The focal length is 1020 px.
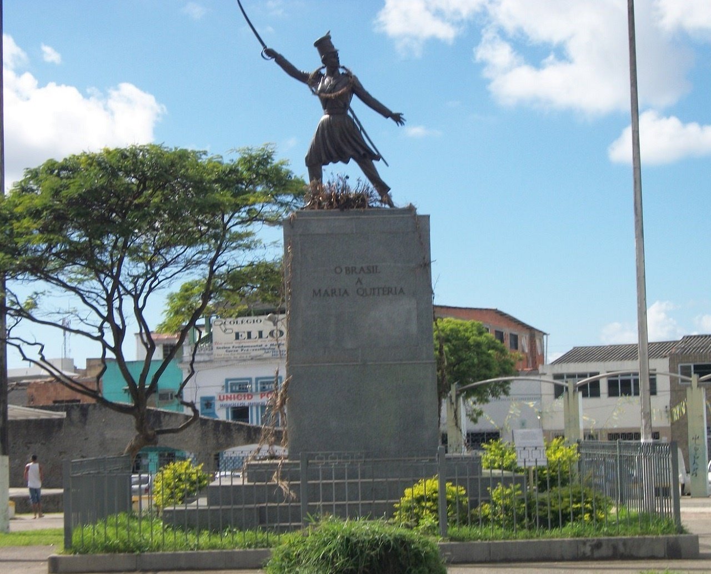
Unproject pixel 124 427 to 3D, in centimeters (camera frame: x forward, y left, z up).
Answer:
(4369, 989, -600)

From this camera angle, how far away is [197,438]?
4172cm

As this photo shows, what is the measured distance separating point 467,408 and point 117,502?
1741 inches

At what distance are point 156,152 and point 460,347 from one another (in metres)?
30.3

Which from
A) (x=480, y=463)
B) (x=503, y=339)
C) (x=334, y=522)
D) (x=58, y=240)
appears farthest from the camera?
(x=503, y=339)

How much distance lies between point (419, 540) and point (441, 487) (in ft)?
11.6

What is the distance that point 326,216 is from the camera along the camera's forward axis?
1330 centimetres

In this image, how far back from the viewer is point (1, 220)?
70.0ft

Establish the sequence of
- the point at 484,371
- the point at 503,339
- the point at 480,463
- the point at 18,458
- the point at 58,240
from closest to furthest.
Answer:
the point at 480,463
the point at 58,240
the point at 18,458
the point at 484,371
the point at 503,339

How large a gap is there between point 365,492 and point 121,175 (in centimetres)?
1141

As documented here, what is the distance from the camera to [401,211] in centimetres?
1340

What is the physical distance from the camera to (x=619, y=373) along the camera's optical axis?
3164 centimetres

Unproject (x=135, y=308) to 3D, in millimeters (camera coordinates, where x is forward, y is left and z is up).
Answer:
(22016, 4744, -468)

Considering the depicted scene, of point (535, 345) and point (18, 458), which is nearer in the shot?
point (18, 458)

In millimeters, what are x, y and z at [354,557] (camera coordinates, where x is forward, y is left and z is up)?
(7398, 6, -1959)

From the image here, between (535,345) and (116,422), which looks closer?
(116,422)

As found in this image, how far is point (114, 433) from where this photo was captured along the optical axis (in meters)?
43.4

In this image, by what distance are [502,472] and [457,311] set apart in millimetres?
53340

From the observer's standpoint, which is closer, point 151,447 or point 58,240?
point 58,240

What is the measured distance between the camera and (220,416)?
52.9m

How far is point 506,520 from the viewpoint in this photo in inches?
453

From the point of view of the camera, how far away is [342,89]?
14.2m

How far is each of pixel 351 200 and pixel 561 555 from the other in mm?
5271
